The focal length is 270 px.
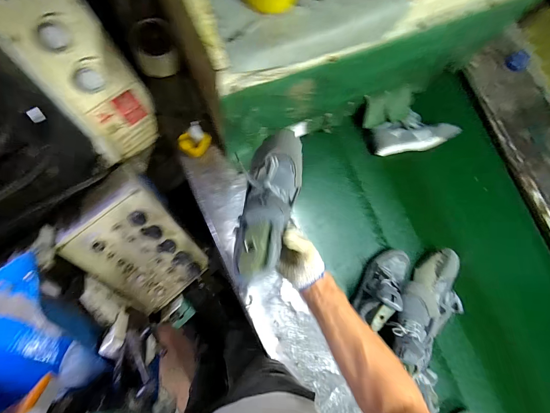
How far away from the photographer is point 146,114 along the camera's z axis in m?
0.775

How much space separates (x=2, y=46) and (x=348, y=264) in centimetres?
101.5

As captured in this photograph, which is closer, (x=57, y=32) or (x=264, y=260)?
(x=264, y=260)

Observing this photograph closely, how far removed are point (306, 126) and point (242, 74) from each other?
0.349 m

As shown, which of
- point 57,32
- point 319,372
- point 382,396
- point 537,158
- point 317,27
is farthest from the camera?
point 537,158

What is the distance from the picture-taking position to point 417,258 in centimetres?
86.9

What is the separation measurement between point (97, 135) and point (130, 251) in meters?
0.332

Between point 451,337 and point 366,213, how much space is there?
0.459 metres

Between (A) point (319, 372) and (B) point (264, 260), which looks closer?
(B) point (264, 260)

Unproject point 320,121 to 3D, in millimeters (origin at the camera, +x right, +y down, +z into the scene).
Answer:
(131, -249, 800)

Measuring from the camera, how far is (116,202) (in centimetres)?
61.2

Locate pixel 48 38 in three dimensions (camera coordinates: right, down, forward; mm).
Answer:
(-508, -373, 576)

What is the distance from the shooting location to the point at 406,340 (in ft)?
2.239

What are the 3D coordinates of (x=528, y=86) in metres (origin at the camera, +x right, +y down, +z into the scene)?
(0.828, -0.393, 0.937)

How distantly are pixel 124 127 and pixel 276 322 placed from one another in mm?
697

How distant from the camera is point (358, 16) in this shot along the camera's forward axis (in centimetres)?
50.5

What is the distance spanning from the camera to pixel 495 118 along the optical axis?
36.97 inches

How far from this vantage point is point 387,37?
1.864ft

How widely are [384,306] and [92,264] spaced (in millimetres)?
751

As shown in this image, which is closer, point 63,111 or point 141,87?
point 63,111

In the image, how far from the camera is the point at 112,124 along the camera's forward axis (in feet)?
2.366

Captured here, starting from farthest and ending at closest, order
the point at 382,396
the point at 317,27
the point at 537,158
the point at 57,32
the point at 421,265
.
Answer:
the point at 537,158, the point at 421,265, the point at 57,32, the point at 317,27, the point at 382,396

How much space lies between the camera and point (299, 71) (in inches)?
21.27
